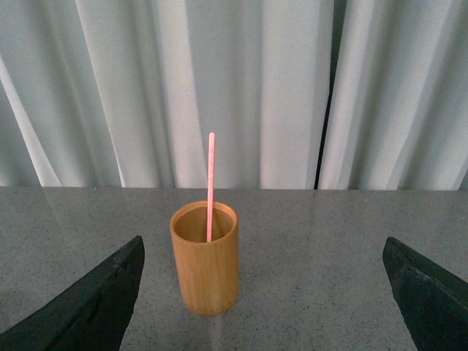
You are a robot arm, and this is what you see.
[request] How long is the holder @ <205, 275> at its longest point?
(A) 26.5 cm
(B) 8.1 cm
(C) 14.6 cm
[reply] (C)
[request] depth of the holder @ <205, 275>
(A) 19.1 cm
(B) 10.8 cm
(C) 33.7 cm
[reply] (C)
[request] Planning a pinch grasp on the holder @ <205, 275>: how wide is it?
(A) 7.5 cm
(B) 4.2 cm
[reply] (A)
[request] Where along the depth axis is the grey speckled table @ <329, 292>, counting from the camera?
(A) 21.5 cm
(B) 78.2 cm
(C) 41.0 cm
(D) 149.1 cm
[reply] (C)
